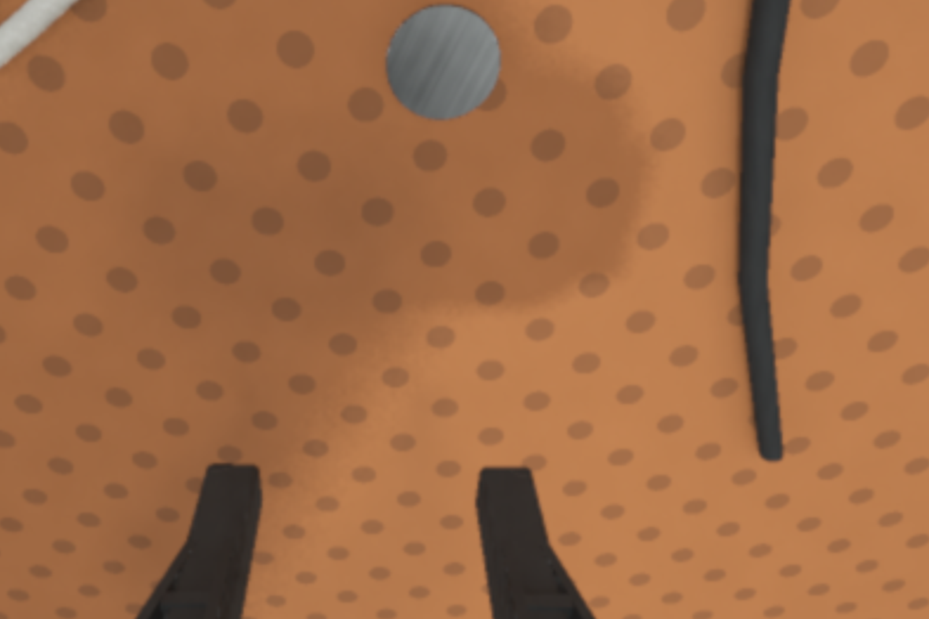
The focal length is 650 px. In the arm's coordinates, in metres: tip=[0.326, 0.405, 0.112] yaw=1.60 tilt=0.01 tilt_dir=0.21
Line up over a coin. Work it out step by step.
Coin: at (443, 62)
Where the gripper would land: (371, 278)
Offset right in the picture ≈ 0.015 m
Offset up in the picture ≈ 0.056 m
Picture right, in the arm's axes = (cos(yaw), sin(yaw)) = (cos(1.60), sin(1.60)) = (-0.029, 1.000)
Picture up, in the arm's axes = (-sin(yaw), cos(yaw)) = (-1.000, -0.029)
Move = offset right × picture right + offset up × picture up = 0.015 × (-0.029, 1.000) + 0.056 × (-1.000, -0.029) = (-0.056, 0.013) m
Target = tip + move = (0.326, 0.405) + (-0.056, 0.013) = (0.270, 0.418) m
Distance to move = √((-0.056)² + 0.013²) = 0.057 m
Lined up to begin with (within 0.02 m)? 0.057 ≥ 0.02, so no
